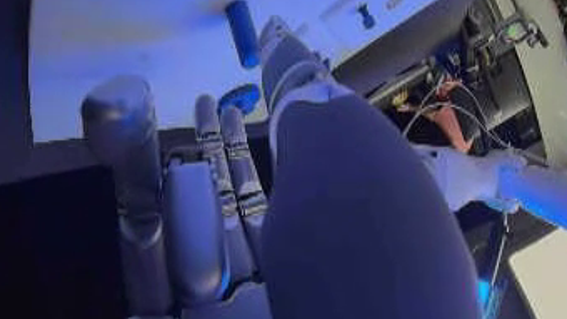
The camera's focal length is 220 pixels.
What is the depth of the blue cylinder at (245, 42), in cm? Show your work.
True size ≈ 4.4 cm
Opposite edges: (234, 0), (253, 68)
Apparent size = √((253 - 234)² + (68 - 0)²) = 71 px
Depth = focal length · true size / apparent size = 220 · 4.4 / 71 = 13.6 cm
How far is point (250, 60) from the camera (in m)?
0.137
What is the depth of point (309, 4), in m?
0.194
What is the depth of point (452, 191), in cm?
36.9
